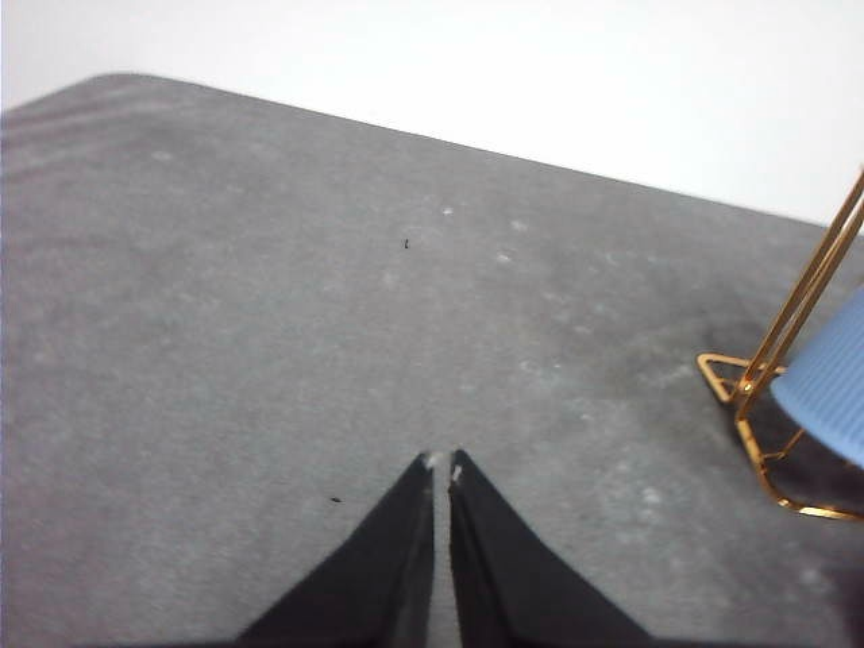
- Estimate the camera's range to the ribbed blue cup. (Unit: centimeters)
- It's about 28.7 cm away.
- left or right to line up w/ the ribbed blue cup?
- Should be right.
